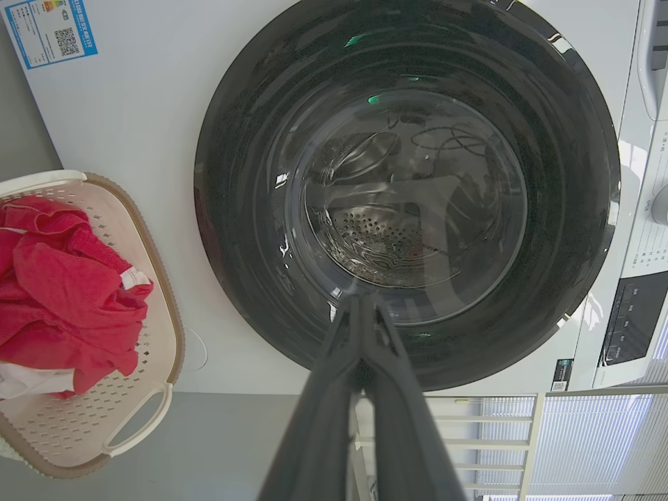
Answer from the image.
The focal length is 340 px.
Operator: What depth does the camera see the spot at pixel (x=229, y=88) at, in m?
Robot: ~0.324 metres
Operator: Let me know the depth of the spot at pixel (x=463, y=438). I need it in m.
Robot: ~1.387 metres
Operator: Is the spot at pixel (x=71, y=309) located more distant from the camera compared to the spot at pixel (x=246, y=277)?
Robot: No
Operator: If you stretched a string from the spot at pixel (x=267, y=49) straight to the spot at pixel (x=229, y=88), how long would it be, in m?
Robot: ~0.052 metres
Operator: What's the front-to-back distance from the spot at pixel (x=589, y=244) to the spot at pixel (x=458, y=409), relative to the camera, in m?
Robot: ~1.018 metres
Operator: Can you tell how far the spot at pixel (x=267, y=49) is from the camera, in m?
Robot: ~0.303 metres
